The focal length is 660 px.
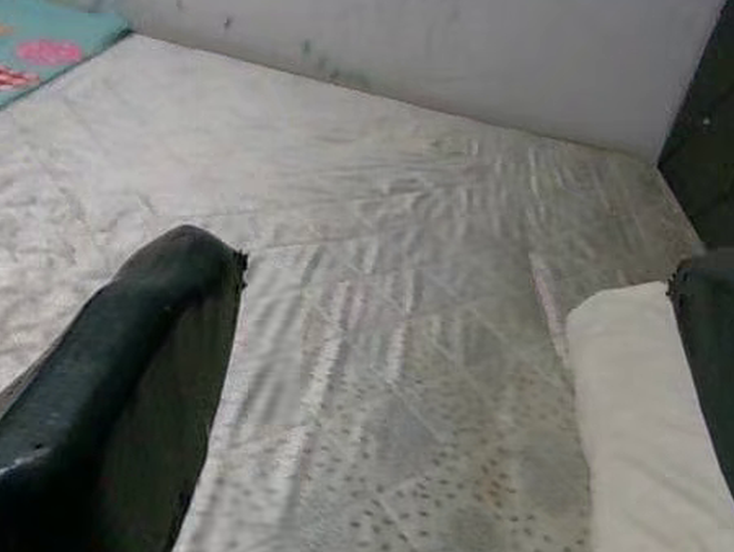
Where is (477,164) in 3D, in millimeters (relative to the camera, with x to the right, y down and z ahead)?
(212, -216, 1269)

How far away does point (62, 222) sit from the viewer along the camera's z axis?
33.95 inches

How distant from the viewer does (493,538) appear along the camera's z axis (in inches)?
23.75

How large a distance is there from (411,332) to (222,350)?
0.727 metres

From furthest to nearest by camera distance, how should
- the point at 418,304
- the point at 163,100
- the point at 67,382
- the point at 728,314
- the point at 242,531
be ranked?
the point at 163,100, the point at 418,304, the point at 242,531, the point at 728,314, the point at 67,382

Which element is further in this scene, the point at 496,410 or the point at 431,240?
the point at 431,240

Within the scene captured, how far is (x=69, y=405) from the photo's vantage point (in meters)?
0.060

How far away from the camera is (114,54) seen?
136.1 cm

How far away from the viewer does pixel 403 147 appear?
1.262 metres

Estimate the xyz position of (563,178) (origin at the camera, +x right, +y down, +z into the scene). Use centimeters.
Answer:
(38.6, -19.1, 128.6)

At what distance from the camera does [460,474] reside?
2.145ft

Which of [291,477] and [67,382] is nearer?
[67,382]

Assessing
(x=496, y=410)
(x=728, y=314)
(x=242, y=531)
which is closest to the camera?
(x=728, y=314)

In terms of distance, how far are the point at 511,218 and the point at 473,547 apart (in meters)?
0.635

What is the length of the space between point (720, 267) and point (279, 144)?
1124 mm

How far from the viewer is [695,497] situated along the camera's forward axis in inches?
19.68

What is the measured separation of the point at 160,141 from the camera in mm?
1095

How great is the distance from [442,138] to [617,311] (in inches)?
26.26

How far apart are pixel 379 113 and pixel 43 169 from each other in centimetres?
66.7

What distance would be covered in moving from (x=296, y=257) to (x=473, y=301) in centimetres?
24.4

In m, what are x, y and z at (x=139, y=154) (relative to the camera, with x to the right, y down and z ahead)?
(-0.351, -0.189, 1.044)

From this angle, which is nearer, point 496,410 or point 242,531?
point 242,531

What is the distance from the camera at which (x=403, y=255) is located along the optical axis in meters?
0.949
